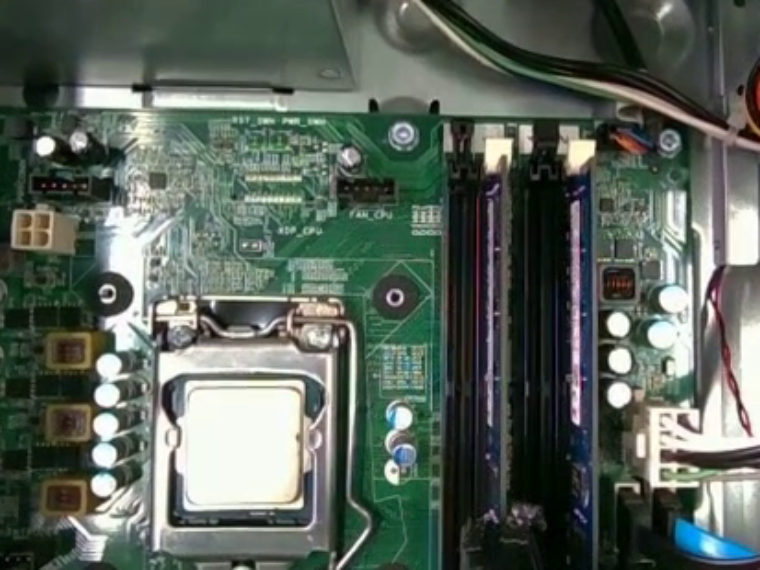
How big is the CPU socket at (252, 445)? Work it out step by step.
Actual span ≈ 6.6 cm
Edges: (251, 559), (254, 298)
Apparent span = √((254 - 251)² + (559 - 298)²) = 261 px
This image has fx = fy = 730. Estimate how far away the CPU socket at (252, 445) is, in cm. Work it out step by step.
Depth = focal length · actual span / apparent span = 730 · 6.6 / 261 = 18.5 cm
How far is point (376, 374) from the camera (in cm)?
19.2
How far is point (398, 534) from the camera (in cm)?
19.0
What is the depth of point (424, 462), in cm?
19.1
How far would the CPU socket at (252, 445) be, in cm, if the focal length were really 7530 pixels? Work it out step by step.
Depth = focal length · actual span / apparent span = 7530 · 6.6 / 261 = 190.4 cm
